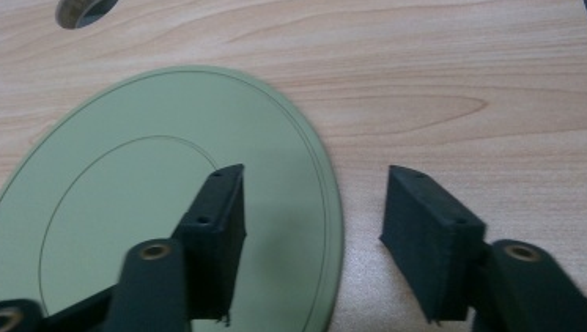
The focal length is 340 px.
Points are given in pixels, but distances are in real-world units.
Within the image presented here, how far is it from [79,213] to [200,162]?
0.056 meters

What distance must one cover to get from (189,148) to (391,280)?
0.300 ft

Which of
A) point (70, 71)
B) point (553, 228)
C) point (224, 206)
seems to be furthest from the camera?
point (70, 71)

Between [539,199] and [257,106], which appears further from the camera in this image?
[257,106]

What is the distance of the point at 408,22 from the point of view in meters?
0.148

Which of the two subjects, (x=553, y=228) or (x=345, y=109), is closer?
(x=553, y=228)

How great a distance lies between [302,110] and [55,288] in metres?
0.118

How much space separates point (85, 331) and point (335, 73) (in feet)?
0.404

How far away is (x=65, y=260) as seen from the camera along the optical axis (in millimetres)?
132

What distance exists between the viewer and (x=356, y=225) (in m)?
0.118

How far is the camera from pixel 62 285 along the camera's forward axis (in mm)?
127

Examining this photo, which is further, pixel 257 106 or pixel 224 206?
pixel 257 106

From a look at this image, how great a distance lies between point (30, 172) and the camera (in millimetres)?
156

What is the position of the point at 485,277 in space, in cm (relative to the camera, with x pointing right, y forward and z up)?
(3.7, 6.5, -2.1)

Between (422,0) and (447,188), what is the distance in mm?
87

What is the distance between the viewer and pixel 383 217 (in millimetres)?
117

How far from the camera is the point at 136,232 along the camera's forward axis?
0.130m

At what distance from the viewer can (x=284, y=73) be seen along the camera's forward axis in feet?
0.498

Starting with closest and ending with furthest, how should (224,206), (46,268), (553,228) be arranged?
(224,206) → (553,228) → (46,268)

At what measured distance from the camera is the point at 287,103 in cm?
13.9

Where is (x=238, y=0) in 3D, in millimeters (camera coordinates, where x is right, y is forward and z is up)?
(-29, 178, 86)

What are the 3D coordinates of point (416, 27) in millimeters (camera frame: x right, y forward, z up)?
(52, 146, 58)

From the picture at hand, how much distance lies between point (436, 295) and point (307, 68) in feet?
0.354
